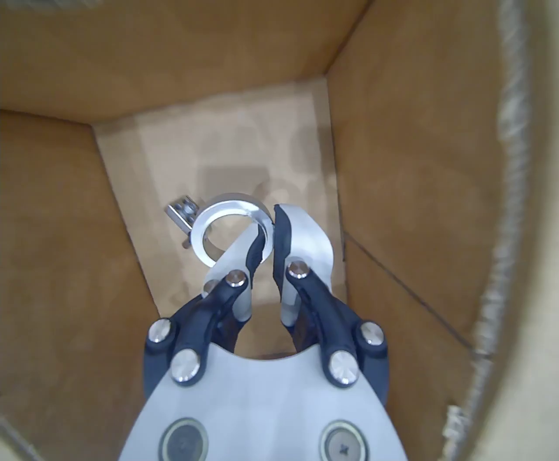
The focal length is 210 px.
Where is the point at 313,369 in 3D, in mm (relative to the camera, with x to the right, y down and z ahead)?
(12, 41, 57)

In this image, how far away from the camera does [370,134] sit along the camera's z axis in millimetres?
121

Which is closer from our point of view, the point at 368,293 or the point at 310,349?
the point at 310,349

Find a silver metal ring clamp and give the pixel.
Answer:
(204, 227)

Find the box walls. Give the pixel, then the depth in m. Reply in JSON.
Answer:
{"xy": [414, 173], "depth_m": 0.088}

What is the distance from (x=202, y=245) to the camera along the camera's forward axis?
13.3cm

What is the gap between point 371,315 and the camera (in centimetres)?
17.0

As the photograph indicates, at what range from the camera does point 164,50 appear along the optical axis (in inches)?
3.96

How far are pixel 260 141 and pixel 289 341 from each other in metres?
0.23

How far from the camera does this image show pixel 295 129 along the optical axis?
184 mm

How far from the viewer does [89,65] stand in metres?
0.10

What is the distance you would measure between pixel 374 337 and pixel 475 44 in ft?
0.30

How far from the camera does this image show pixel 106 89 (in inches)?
4.94

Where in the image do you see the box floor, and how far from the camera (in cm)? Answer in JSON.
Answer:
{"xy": [218, 130], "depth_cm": 18.6}

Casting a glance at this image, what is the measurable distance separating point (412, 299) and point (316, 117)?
15.8cm

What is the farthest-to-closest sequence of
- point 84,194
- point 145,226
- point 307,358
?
1. point 145,226
2. point 84,194
3. point 307,358

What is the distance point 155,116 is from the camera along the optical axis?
0.600 feet

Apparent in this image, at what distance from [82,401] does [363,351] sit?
199mm

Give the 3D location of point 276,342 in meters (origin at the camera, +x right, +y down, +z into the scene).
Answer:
(0.007, 0.145, 0.250)
